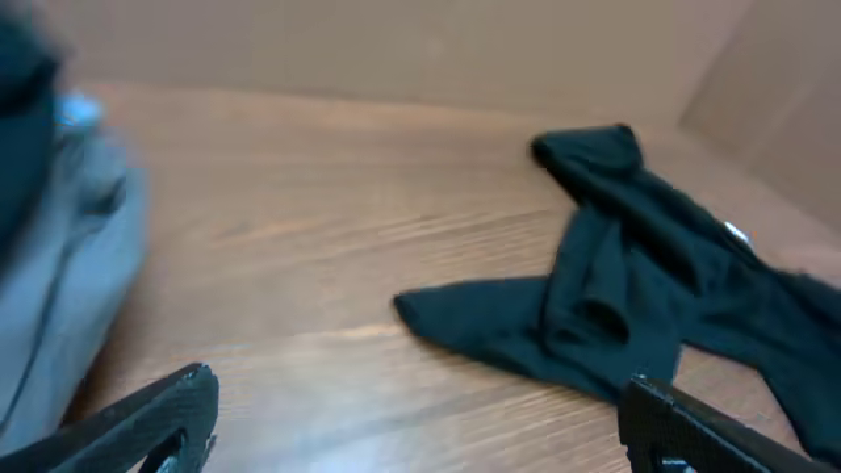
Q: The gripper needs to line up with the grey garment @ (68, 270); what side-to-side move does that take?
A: 14.6 centimetres left, approximately.
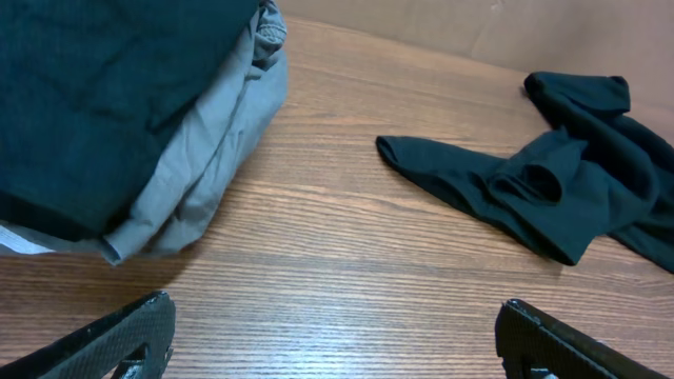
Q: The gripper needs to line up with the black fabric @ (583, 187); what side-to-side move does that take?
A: 27.0 centimetres right, approximately.
